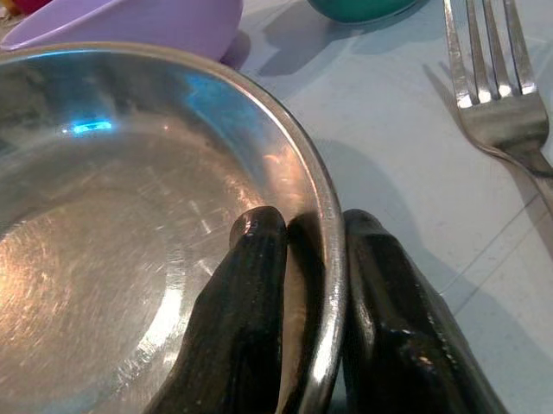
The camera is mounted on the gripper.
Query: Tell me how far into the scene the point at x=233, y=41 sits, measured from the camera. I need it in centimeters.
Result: 22.3 cm.
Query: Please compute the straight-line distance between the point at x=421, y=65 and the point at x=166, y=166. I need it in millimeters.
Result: 113 mm.
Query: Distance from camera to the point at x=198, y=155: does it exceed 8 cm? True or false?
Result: True.
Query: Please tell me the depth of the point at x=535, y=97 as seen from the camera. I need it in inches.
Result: 4.2 in.
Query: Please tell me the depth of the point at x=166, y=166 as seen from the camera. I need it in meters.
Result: 0.139 m.
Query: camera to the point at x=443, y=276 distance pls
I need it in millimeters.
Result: 95 mm.
